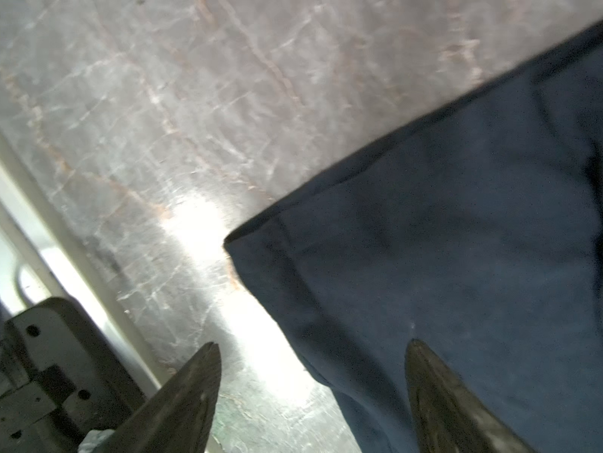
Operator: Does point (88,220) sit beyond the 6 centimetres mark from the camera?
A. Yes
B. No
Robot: A.
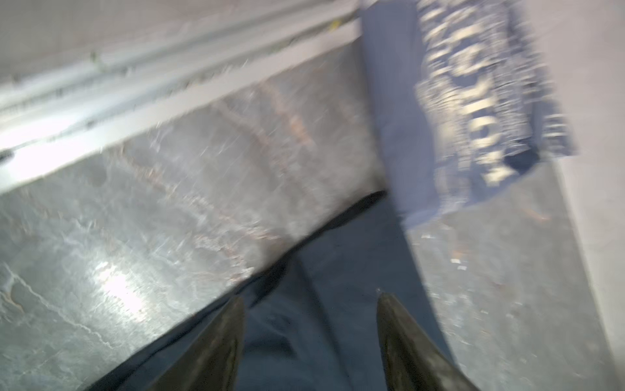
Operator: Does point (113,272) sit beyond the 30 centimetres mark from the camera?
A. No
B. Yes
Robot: A.
